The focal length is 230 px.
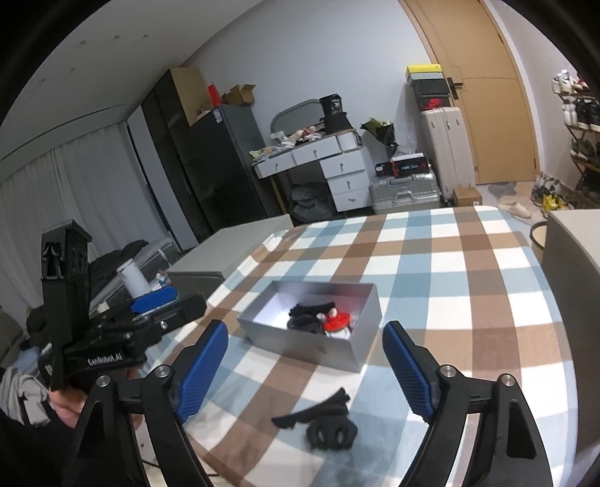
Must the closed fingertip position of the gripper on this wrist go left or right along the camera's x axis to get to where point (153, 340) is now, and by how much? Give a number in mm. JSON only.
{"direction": "left", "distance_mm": 101}

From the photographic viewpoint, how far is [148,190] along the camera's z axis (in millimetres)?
2637

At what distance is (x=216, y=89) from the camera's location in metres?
2.01

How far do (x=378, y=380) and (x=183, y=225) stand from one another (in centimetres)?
317.7

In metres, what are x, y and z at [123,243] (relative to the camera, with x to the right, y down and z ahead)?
(-2.593, -0.239, 2.517)

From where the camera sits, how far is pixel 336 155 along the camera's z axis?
5.339 feet

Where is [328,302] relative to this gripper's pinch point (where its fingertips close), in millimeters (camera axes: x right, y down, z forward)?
(32, 27, 215)

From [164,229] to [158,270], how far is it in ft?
5.97

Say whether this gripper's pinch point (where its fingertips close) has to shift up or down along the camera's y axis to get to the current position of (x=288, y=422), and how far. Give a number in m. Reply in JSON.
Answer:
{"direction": "down", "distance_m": 0.142}

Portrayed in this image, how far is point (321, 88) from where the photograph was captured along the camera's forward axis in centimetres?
171.0

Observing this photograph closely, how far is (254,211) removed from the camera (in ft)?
7.12

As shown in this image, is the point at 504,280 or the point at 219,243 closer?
the point at 504,280

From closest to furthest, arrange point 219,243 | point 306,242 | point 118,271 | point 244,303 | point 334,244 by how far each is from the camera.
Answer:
1. point 244,303
2. point 334,244
3. point 306,242
4. point 219,243
5. point 118,271

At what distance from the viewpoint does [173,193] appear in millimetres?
2565

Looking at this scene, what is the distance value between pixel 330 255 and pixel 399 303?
23.6 centimetres

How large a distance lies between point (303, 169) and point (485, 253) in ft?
6.94

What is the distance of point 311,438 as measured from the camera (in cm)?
16.8

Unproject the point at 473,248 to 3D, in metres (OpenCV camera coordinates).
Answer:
(0.312, -0.022, 0.351)

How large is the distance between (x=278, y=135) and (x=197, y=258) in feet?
4.90

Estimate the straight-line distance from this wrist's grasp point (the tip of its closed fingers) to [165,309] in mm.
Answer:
100

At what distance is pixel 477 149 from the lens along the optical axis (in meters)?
1.47

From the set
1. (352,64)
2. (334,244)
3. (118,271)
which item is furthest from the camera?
(352,64)

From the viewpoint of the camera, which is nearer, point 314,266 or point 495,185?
point 314,266

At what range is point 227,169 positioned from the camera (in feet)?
6.60

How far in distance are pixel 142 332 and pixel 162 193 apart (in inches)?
128.36

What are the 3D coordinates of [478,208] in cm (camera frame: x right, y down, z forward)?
(43.8, -13.1, 45.9)

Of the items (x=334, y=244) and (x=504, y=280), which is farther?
(x=334, y=244)
